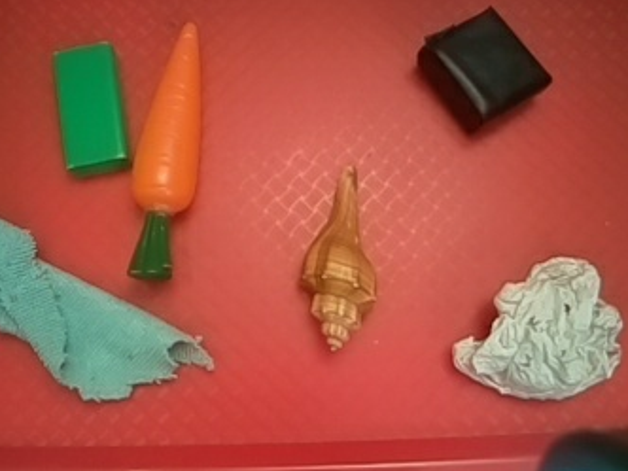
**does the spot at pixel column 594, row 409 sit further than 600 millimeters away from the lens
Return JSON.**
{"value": false}

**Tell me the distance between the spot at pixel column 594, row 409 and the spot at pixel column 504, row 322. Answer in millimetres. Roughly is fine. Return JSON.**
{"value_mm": 70}

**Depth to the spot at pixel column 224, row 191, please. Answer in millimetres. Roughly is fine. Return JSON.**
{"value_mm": 299}

